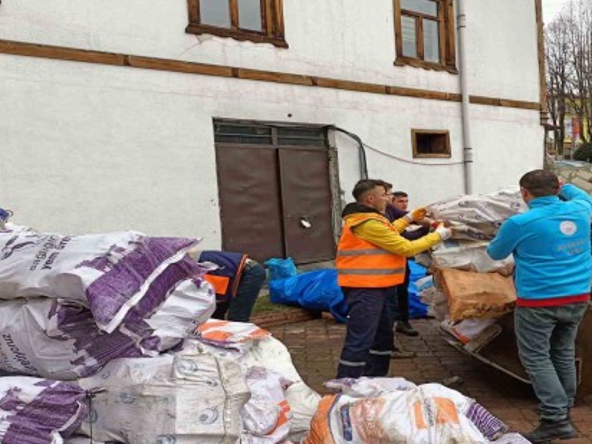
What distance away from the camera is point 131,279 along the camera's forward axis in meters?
2.92

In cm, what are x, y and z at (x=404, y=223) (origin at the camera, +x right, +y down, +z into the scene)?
(75, 1, 474)

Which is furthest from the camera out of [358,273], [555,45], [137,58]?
[555,45]

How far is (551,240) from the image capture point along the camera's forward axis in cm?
368

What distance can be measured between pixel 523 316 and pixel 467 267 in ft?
2.22

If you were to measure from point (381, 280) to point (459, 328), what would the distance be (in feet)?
2.10

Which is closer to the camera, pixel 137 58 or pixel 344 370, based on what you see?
pixel 344 370

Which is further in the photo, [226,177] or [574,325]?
[226,177]

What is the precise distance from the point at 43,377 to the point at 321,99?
7440 millimetres

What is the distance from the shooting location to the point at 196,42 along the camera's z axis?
340 inches

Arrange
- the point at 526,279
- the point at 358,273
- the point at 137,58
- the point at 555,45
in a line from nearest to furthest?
the point at 526,279 < the point at 358,273 < the point at 137,58 < the point at 555,45

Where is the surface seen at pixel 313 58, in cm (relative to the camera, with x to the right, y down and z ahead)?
(26, -232, 982)

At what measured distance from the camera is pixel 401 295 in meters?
6.82

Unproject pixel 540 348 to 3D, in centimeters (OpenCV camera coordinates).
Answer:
(135, 70, 377)

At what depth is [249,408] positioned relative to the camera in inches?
121

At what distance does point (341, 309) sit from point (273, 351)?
12.2ft

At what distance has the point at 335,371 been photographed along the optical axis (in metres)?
5.48

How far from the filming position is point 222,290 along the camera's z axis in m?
5.03

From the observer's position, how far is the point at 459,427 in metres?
3.14

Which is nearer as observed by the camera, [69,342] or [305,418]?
[69,342]

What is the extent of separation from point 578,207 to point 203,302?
2117mm

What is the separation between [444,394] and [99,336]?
5.34 feet

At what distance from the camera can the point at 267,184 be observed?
31.3 feet
